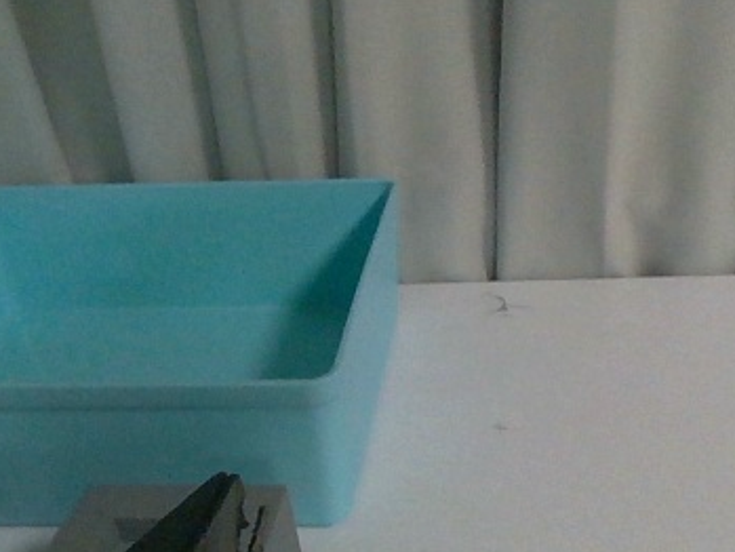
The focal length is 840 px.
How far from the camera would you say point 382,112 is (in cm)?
58.4

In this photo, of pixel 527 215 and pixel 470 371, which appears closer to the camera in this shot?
pixel 470 371

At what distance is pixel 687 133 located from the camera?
0.576m

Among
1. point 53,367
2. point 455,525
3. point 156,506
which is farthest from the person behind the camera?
point 53,367

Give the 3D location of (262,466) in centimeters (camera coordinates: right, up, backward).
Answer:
(-5.1, -9.5, -42.6)

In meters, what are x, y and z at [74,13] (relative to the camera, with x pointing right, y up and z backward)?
(-0.194, 0.176, -0.594)

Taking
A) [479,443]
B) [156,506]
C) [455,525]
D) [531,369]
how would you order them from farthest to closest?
[531,369] > [479,443] > [455,525] > [156,506]

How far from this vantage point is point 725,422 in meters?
0.484

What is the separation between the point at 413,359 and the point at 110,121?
0.279 metres

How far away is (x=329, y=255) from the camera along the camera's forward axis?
0.618 metres

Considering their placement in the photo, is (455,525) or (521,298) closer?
(455,525)

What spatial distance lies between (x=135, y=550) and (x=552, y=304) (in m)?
0.555

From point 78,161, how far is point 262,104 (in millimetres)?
161

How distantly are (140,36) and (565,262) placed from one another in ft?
1.113

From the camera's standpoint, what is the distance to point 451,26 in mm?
555

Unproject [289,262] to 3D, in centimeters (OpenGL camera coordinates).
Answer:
(-5.5, 1.0, -62.6)

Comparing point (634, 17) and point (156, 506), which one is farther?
point (634, 17)

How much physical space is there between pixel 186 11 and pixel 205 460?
30.7 cm

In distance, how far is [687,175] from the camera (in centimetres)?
59.4

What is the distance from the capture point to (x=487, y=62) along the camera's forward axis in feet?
1.867

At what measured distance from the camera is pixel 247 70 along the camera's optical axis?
0.576m

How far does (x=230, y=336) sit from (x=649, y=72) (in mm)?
348

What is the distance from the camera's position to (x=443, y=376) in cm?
55.4
